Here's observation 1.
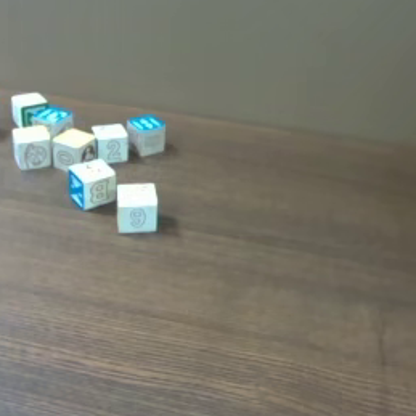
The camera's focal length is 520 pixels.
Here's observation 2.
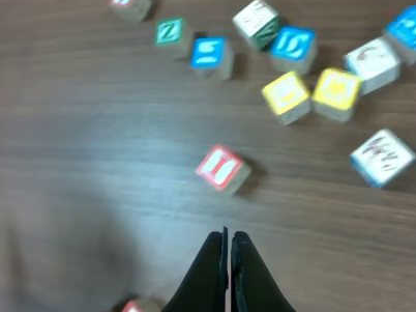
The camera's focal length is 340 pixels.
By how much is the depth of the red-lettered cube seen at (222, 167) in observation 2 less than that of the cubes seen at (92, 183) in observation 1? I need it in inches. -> 5.9
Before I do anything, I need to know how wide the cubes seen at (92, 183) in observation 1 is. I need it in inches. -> 1.6
